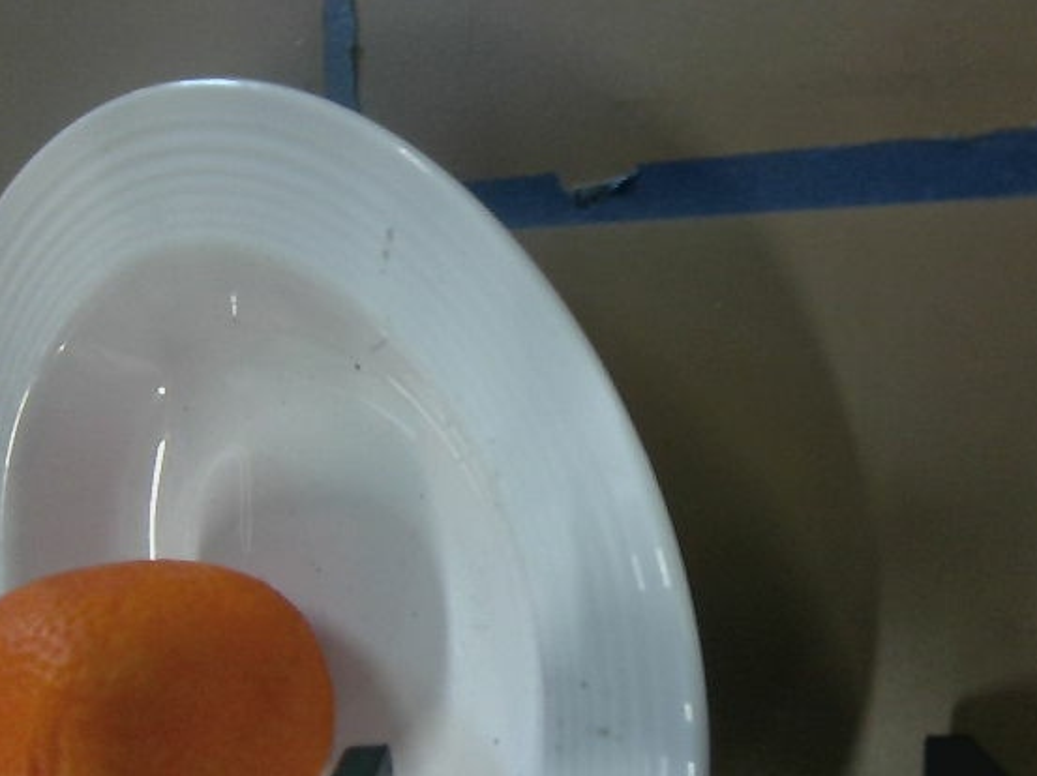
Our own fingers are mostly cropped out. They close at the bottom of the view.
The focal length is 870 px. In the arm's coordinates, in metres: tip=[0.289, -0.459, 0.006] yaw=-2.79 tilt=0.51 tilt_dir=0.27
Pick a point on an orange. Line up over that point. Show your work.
Orange: pixel (162, 703)
Going straight down, the gripper lands at: (655, 765)
Offset right in the image ~ -0.078 m
Offset up in the image ~ 0.013 m
Image right, in the arm's axes = (cos(yaw), sin(yaw)) = (cos(-2.79), sin(-2.79)) = (-0.939, -0.344)
Image up, in the arm's axes = (-sin(yaw), cos(yaw)) = (0.344, -0.939)
Move = offset right * image right + offset up * image up = -0.078 * (-0.939, -0.344) + 0.013 * (0.344, -0.939) = (0.078, 0.015) m
Target = tip + move = (0.289, -0.459) + (0.078, 0.015) = (0.367, -0.444) m
Distance to move = sqrt(0.078**2 + 0.015**2) = 0.079 m
Lined up before the move (within 0.02 m)? 0.079 >= 0.02, so no
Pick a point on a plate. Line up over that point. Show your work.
Plate: pixel (278, 360)
Going straight down, the gripper lands at: (655, 765)
Offset right in the image ~ -0.080 m
Offset up in the image ~ 0.076 m
Image right, in the arm's axes = (cos(yaw), sin(yaw)) = (cos(-2.79), sin(-2.79)) = (-0.939, -0.344)
Image up, in the arm's axes = (-sin(yaw), cos(yaw)) = (0.344, -0.939)
Move = offset right * image right + offset up * image up = -0.080 * (-0.939, -0.344) + 0.076 * (0.344, -0.939) = (0.101, -0.044) m
Target = tip + move = (0.289, -0.459) + (0.101, -0.044) = (0.390, -0.503) m
Distance to move = sqrt(0.101**2 + (-0.044)**2) = 0.110 m
Lined up before the move (within 0.02 m)? 0.110 >= 0.02, so no
